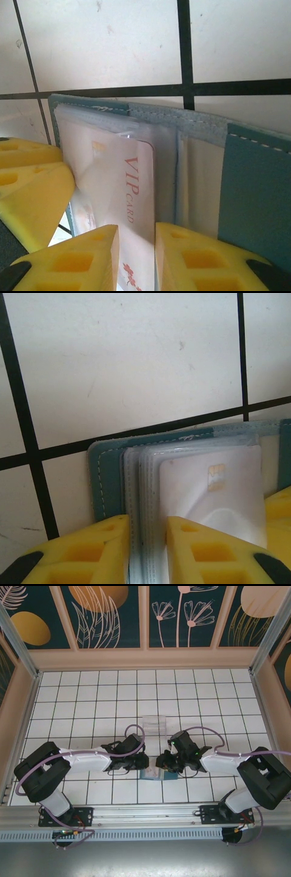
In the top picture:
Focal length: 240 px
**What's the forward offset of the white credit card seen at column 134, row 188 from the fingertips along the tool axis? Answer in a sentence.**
Counting only the direction the gripper points, the white credit card seen at column 134, row 188 is ahead of the jaw tips by 0.6 centimeters.

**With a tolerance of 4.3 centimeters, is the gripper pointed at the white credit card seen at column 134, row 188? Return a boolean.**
true

